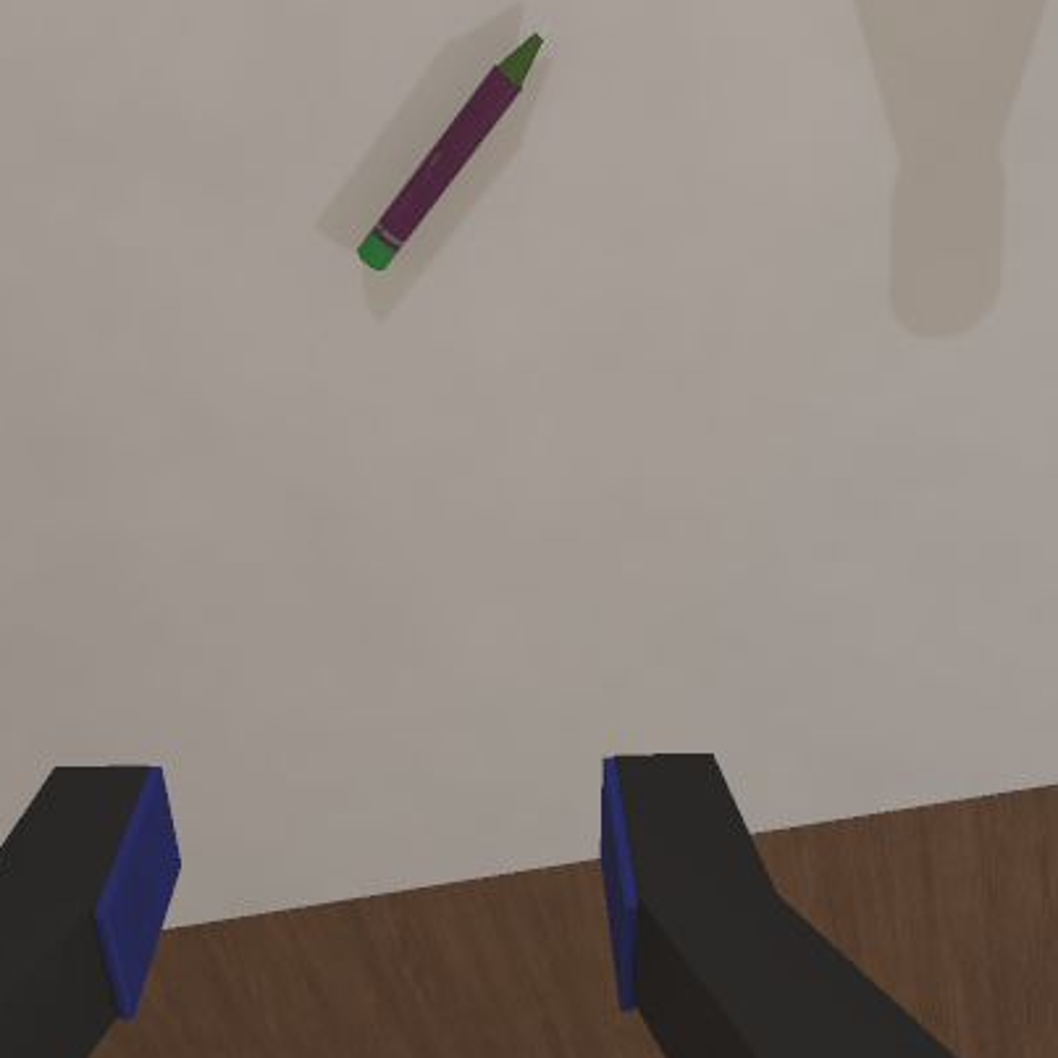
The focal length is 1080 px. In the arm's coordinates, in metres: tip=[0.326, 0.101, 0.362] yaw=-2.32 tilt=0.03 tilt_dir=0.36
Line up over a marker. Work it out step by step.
Marker: pixel (450, 153)
Where the gripper would land: (479, 180)
Error right in the image: about -0.009 m
Error up in the image: about 0.012 m
Image right, in the arm's axes = (cos(yaw), sin(yaw)) = (cos(-2.32), sin(-2.32)) = (-0.681, -0.732)
Image up, in the arm's axes = (-sin(yaw), cos(yaw)) = (0.732, -0.681)
Move = error right * image right + error up * image up = -0.009 * (-0.681, -0.732) + 0.012 * (0.732, -0.681) = (0.015, -0.002) m
Target = tip + move = (0.326, 0.101) + (0.015, -0.002) = (0.341, 0.099) m
Length of the move = sqrt(0.015^2 + (-0.002)^2) = 0.015 m
Lined up before the move (within 0.02 m)? 0.015 < 0.02, so yes
